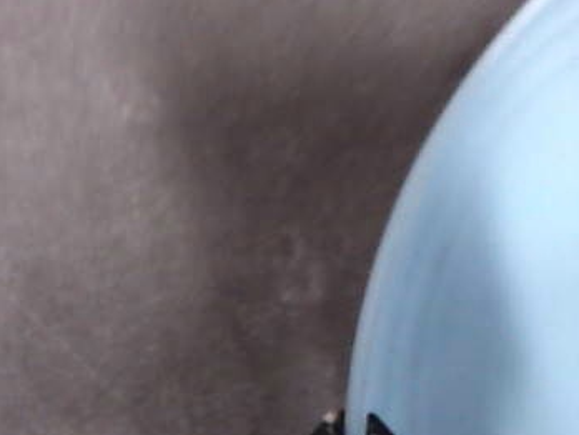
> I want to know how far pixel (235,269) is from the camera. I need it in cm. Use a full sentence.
Along the camera's viewing axis, pixel (235,269) is 22.9 cm out.
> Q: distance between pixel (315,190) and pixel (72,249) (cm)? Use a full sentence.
From pixel (315,190) to pixel (72,249) it is 7.6 cm.
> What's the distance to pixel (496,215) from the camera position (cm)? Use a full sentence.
From the viewpoint of this photo, pixel (496,215) is 15.4 cm away.
